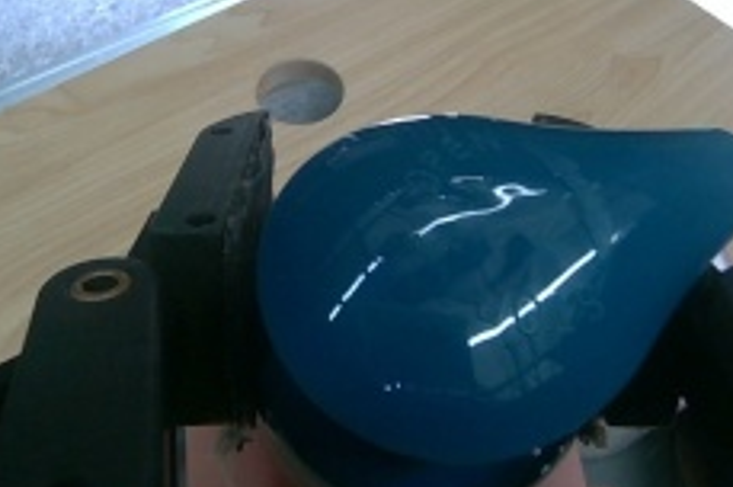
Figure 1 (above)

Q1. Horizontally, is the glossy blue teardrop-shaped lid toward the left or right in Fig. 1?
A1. Right

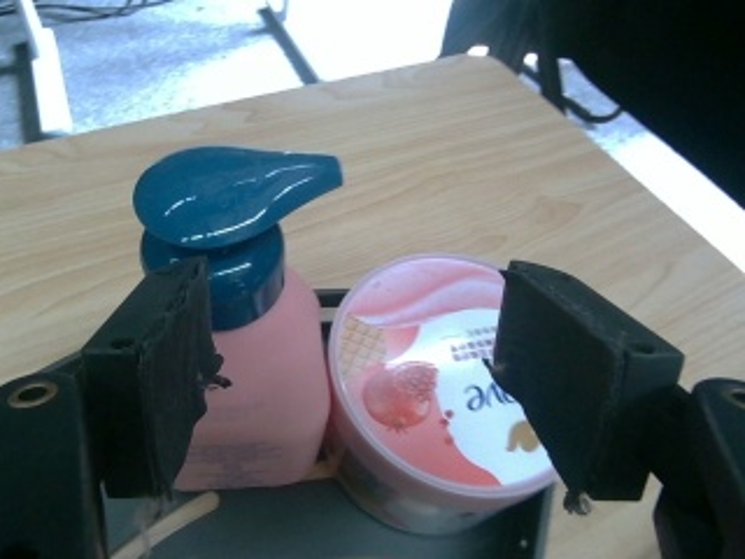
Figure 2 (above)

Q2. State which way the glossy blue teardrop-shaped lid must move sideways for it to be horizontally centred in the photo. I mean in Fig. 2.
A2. Right

